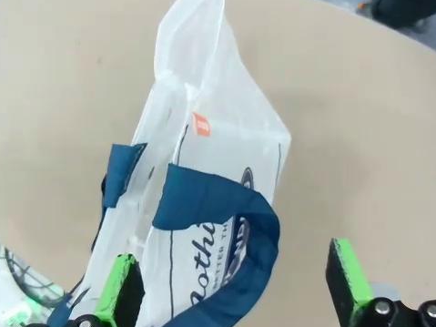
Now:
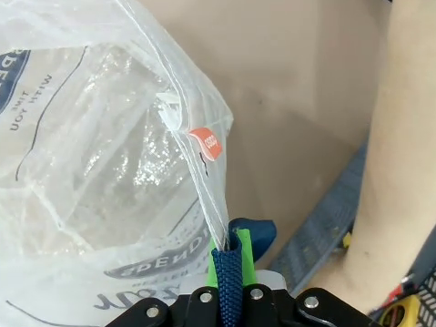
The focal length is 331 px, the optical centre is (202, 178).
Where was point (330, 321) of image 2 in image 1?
on the gripper
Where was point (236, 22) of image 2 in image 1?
[264, 88]
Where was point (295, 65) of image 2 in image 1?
[321, 114]
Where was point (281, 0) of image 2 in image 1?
[297, 60]
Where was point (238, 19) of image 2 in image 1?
[265, 85]
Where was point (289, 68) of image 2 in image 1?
[317, 119]
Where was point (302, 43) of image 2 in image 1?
[323, 94]
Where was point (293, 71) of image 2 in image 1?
[320, 120]
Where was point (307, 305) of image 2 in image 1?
on the gripper
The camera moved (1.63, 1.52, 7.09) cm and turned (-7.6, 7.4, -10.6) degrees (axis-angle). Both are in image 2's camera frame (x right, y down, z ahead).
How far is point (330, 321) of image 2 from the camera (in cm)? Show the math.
In image 1: it moves with the camera, so can't triangulate
Depth ≈ 9.2 cm
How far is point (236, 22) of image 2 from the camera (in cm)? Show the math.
In image 1: (264, 88)
Lens distortion: too large to triangulate
Depth ≈ 36.5 cm
